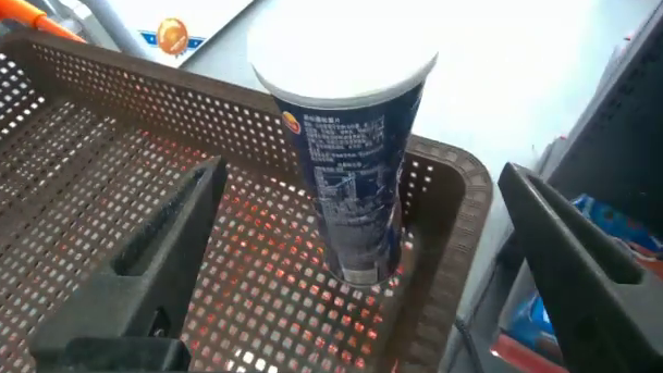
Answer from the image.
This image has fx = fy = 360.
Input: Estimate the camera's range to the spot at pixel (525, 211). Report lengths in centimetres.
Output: 11.1 centimetres
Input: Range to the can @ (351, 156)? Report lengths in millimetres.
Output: 155 millimetres
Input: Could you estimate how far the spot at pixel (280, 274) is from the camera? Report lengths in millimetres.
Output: 311 millimetres
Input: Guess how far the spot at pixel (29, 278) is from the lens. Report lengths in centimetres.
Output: 32.5 centimetres
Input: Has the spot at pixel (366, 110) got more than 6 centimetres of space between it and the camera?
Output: yes
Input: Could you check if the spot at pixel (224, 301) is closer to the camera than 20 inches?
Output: yes
